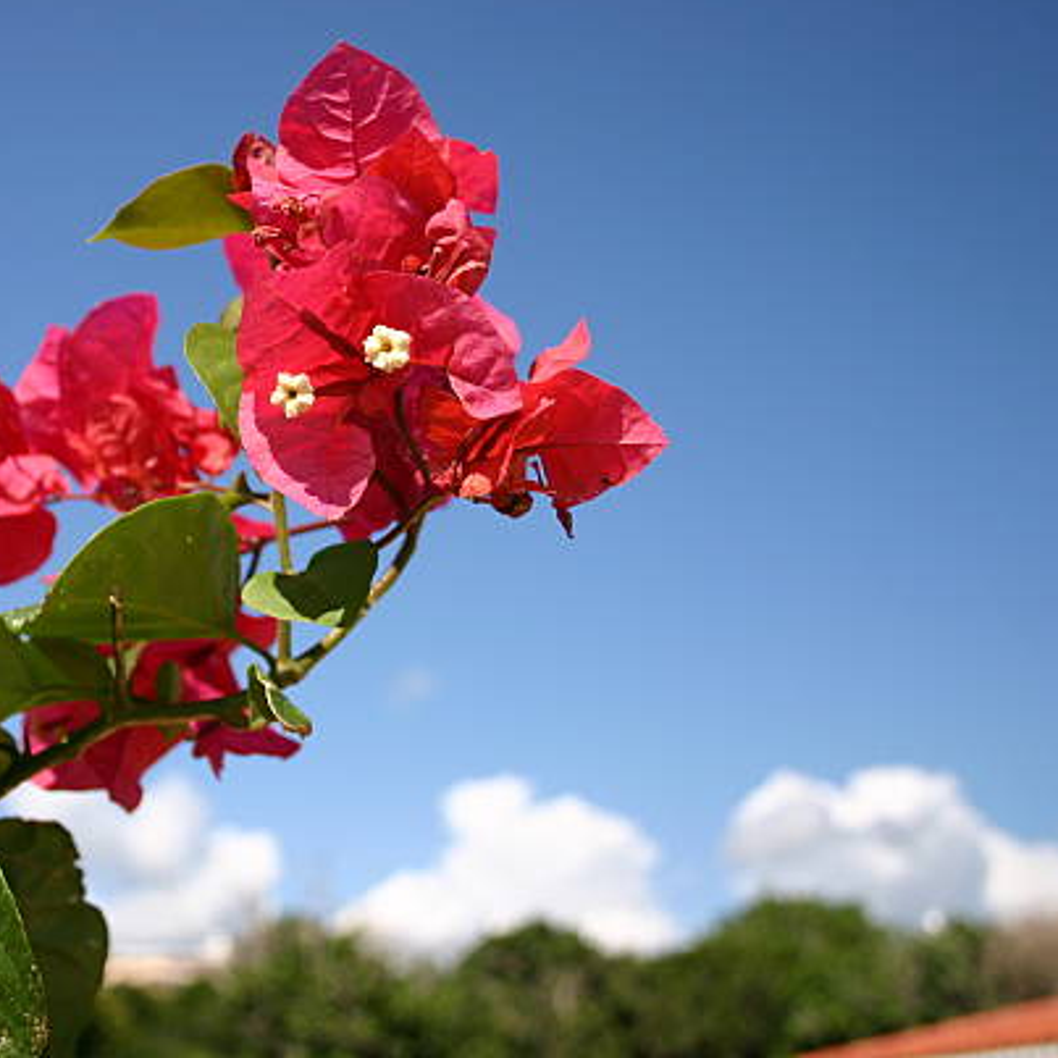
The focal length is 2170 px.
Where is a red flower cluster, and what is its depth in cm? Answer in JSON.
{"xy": [397, 324], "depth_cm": 40.8}
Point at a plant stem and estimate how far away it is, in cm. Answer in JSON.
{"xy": [95, 736], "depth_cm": 43.3}
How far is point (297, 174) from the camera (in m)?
0.43
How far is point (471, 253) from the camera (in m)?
0.41
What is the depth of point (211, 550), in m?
0.41
